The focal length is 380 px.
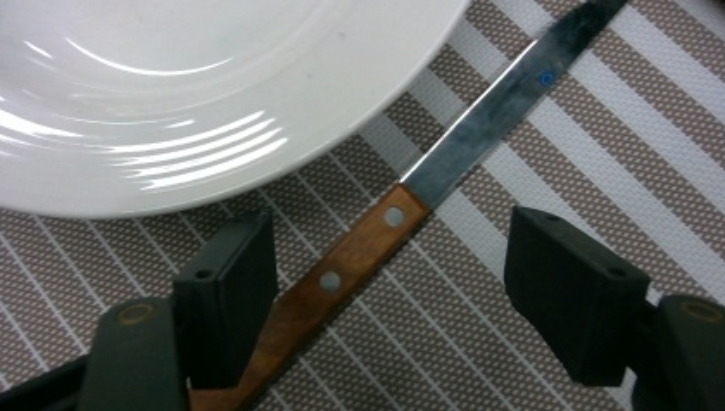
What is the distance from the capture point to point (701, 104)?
0.413 feet

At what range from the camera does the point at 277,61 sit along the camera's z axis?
4.87 inches

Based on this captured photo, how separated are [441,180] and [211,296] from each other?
0.272 feet

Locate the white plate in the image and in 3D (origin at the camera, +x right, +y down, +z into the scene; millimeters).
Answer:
(195, 83), at (-55, -40, 124)

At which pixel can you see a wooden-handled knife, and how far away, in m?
(351,258), 0.121 m

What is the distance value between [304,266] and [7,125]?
0.305 ft

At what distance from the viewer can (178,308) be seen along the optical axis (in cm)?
6.5

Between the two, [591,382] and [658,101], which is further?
[658,101]

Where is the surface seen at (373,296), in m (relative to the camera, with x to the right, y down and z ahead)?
(0.004, 0.030, 0.122)

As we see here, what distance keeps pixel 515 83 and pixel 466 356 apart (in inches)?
3.64

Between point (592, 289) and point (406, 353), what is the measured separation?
2.66 inches

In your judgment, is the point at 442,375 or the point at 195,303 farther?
the point at 442,375

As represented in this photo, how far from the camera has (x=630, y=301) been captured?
0.064 meters

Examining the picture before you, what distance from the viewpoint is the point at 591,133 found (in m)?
0.126

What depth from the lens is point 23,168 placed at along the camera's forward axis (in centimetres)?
10.1

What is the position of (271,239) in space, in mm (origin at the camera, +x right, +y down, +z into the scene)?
(-22, 8, 93)

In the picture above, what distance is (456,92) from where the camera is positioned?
0.130 m

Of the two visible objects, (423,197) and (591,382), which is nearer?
(591,382)

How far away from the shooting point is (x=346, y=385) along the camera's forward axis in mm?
118

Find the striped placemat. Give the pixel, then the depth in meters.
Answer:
[560,170], 0.125 meters
